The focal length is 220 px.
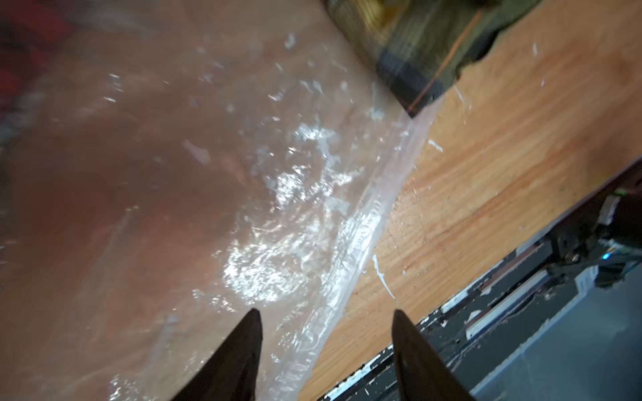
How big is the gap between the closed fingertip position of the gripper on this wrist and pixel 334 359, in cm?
14.7

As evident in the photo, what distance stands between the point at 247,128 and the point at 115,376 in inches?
7.58

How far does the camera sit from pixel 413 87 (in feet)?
0.505

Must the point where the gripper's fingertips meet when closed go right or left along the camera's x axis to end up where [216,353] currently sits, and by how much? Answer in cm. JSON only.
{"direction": "left", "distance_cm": 3.3}

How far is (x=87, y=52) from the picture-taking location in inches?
5.28

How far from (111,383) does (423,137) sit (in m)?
0.303

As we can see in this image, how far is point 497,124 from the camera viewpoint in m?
0.226

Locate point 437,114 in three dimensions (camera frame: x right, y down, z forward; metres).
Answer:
(0.104, -0.069, 0.205)

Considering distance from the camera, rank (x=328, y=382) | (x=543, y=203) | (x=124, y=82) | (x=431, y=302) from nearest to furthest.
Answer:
1. (x=124, y=82)
2. (x=328, y=382)
3. (x=431, y=302)
4. (x=543, y=203)

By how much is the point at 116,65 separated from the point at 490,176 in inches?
12.58

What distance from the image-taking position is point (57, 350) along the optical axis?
0.149m

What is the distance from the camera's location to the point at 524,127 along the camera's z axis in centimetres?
23.6

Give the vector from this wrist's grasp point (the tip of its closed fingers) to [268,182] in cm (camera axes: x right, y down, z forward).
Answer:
(-4.2, -6.0, 7.7)

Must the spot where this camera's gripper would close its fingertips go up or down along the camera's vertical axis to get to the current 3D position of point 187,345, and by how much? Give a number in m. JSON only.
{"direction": "down", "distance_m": 0.057}

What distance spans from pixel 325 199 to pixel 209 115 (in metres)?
0.103

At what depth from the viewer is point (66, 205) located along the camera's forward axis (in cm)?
14.1

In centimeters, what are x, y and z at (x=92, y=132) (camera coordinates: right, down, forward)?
(-14.4, -3.7, 14.0)

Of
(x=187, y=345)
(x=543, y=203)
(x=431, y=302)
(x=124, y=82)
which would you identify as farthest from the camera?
(x=543, y=203)

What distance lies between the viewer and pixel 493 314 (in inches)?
10.26

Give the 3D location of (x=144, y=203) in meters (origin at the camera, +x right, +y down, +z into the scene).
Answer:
(-0.121, 0.005, 0.152)

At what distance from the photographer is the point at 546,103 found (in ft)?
0.788

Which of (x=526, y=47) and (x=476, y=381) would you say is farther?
(x=476, y=381)

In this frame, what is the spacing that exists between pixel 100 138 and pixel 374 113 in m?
0.192

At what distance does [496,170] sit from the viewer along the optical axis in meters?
0.233

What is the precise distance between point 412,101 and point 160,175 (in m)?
0.181

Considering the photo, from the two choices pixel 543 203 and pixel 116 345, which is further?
pixel 543 203

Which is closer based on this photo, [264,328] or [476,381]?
[264,328]
